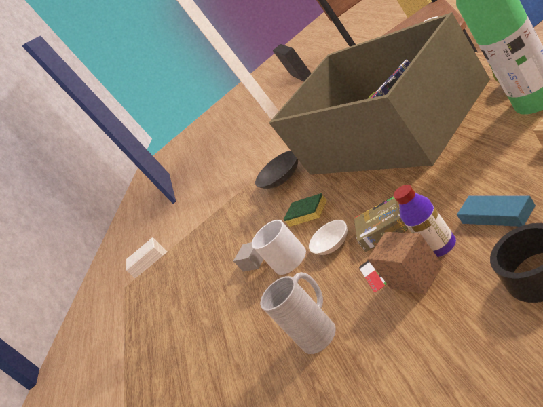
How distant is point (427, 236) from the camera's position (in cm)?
89.1

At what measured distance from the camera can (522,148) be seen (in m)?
0.979

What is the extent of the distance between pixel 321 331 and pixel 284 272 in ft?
0.846

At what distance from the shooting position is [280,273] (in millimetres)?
1165

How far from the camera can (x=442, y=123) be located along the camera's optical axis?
1.130 metres

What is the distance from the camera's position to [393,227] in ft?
3.323

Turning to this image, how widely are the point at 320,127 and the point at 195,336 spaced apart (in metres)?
0.512

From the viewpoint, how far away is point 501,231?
2.843ft

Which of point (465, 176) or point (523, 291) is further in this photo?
point (465, 176)

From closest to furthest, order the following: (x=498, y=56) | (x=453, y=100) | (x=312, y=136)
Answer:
(x=498, y=56) < (x=453, y=100) < (x=312, y=136)

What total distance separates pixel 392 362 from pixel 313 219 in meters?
0.481

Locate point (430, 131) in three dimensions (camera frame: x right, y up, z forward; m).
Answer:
(0.304, 0.137, 1.110)

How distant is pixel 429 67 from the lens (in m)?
1.110

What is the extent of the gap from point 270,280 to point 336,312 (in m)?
0.237

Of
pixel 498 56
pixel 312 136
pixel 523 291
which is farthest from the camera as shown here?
pixel 312 136

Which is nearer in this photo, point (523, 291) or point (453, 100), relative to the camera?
point (523, 291)

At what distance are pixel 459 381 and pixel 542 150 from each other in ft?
1.419

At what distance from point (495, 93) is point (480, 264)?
46.3cm

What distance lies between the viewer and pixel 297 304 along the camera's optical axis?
0.888m

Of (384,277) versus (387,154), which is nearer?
(384,277)

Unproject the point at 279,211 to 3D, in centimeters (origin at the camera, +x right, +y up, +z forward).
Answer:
(2.0, -2.0, 138.1)

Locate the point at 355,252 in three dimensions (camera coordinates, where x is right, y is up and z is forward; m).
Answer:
(0.154, -0.089, 1.065)

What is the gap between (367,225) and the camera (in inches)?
41.30
